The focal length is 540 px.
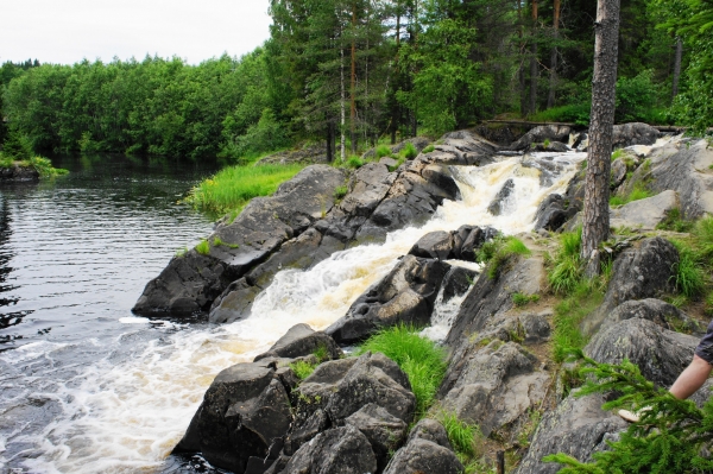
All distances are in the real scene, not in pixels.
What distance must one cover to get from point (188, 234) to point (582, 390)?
2641 cm

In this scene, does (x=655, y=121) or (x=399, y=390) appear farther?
(x=655, y=121)

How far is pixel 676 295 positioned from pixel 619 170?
9.45m

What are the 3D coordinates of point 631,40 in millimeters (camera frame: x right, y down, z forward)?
(19130, -13634, 37438)

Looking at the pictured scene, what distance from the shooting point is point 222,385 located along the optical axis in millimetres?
9852

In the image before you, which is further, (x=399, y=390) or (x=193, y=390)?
(x=193, y=390)

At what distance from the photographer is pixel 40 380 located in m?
13.2

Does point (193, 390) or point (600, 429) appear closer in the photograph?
point (600, 429)

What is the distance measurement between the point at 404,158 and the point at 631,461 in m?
23.0

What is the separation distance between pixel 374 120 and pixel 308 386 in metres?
30.6

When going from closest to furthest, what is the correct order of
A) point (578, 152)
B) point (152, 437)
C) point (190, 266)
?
point (152, 437)
point (190, 266)
point (578, 152)

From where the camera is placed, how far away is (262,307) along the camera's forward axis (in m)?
17.9

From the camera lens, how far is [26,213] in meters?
34.6

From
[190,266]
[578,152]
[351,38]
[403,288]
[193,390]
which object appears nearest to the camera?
[193,390]

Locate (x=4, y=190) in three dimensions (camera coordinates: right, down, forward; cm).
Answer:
(-2961, -390, 4525)

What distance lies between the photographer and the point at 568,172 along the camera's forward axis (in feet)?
73.0

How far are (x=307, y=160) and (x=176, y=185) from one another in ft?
39.7

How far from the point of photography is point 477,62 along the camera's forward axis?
34219 millimetres

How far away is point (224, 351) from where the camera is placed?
48.5ft

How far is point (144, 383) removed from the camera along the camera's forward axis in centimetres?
1284

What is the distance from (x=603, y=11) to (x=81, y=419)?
12965 mm

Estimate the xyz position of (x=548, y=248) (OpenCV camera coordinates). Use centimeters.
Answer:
(415, 26, 1163)

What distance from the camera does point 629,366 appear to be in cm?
366
